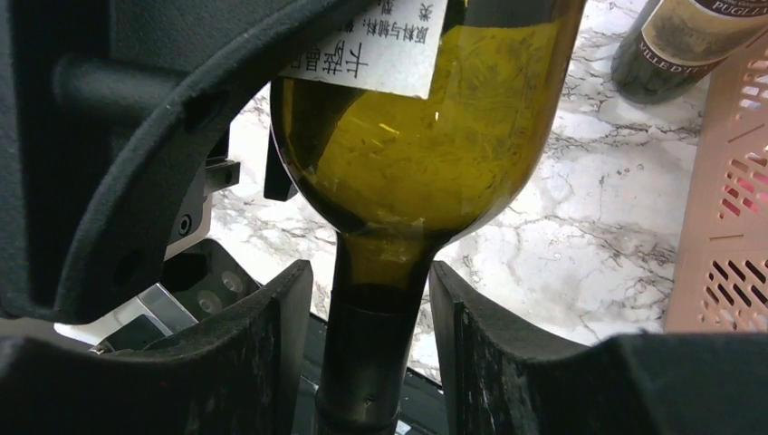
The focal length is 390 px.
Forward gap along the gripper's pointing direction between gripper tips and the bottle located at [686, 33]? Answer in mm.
183 millimetres
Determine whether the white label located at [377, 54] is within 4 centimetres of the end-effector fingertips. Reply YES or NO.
NO
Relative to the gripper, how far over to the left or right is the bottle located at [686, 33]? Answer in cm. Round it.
Right: 21 centimetres
